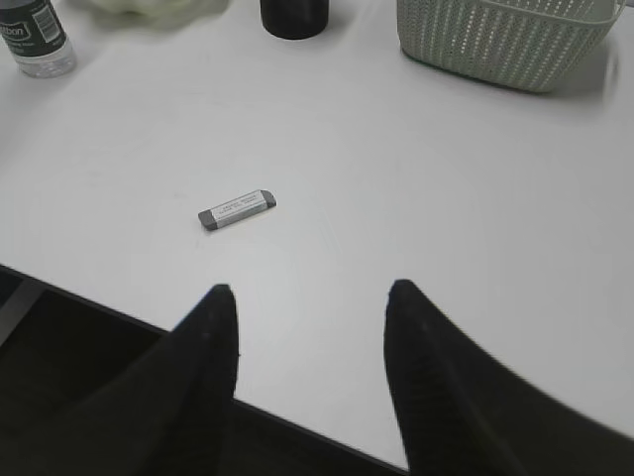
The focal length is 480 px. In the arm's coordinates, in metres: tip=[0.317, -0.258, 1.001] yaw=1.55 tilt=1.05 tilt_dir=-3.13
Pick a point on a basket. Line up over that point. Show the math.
Basket: at (513, 44)
Going straight down, the gripper lands at: (327, 465)
Gap right in the picture ≈ 0.175 m
Gap up in the picture ≈ 0.326 m
Picture right, in the arm's axes = (cos(yaw), sin(yaw)) = (cos(1.55), sin(1.55)) = (0.021, 1.000)
Picture up, in the arm's axes = (-sin(yaw), cos(yaw)) = (-1.000, 0.021)
Move = gap right * picture right + gap up * picture up = 0.175 * (0.021, 1.000) + 0.326 * (-1.000, 0.021) = (-0.322, 0.182) m
Goal = tip + move = (0.317, -0.258) + (-0.322, 0.182) = (-0.005, -0.076) m
Distance to move = sqrt((-0.322)^2 + 0.182^2) = 0.370 m
Lined up already (within 0.02 m)? 0.370 >= 0.02, so no
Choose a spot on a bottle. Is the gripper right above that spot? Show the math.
Bottle: at (32, 30)
Going straight down, the gripper lands at: (327, 465)
Gap right in the picture ≈ -0.253 m
Gap up in the picture ≈ 0.346 m
Picture right, in the arm's axes = (cos(yaw), sin(yaw)) = (cos(1.55), sin(1.55)) = (0.021, 1.000)
Picture up, in the arm's axes = (-sin(yaw), cos(yaw)) = (-1.000, 0.021)
Move = gap right * picture right + gap up * picture up = -0.253 * (0.021, 1.000) + 0.346 * (-1.000, 0.021) = (-0.351, -0.246) m
Goal = tip + move = (0.317, -0.258) + (-0.351, -0.246) = (-0.034, -0.504) m
Distance to move = sqrt((-0.351)^2 + (-0.246)^2) = 0.429 m
Lined up (within 0.02 m)? 0.429 >= 0.02, so no
